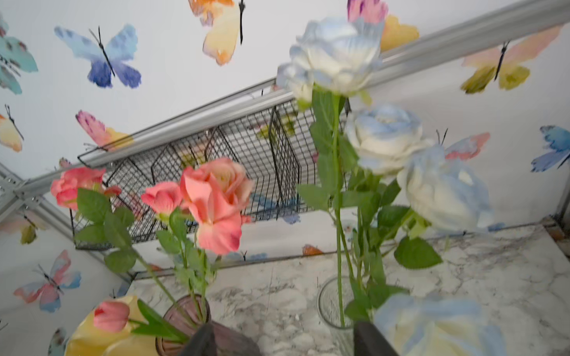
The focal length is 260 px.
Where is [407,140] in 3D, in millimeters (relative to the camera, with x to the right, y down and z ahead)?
(102, -29, 223)

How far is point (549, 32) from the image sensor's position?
0.368 m

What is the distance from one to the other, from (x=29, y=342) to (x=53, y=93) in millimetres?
580

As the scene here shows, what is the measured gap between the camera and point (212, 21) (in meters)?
0.404

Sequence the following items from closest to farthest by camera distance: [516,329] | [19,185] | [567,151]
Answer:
[516,329], [567,151], [19,185]

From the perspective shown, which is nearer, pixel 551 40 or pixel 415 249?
pixel 415 249

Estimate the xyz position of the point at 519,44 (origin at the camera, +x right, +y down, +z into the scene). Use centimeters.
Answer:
(32.6, -17.3, 38.0)

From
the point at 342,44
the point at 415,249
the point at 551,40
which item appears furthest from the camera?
the point at 551,40

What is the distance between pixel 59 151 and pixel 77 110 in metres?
0.137

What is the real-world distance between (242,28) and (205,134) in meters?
0.182

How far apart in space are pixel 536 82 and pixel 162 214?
23.53 inches

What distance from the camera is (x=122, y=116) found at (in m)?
0.515

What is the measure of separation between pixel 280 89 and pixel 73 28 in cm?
34.8

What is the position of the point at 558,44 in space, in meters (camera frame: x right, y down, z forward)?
(0.375, -0.170, 0.376)

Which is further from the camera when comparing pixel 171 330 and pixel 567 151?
pixel 567 151

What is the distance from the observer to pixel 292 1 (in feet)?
1.258

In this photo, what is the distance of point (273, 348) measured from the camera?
538 mm

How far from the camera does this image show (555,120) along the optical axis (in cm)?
43.6

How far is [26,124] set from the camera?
541 millimetres

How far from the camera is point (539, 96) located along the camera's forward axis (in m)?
0.416

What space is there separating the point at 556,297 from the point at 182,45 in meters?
0.739

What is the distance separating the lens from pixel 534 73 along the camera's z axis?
15.71 inches
